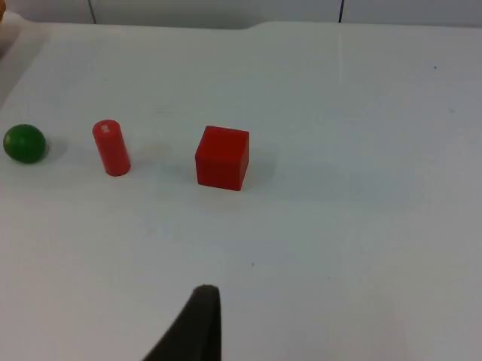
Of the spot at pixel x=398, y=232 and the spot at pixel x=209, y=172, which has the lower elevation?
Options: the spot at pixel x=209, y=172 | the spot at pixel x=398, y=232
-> the spot at pixel x=398, y=232
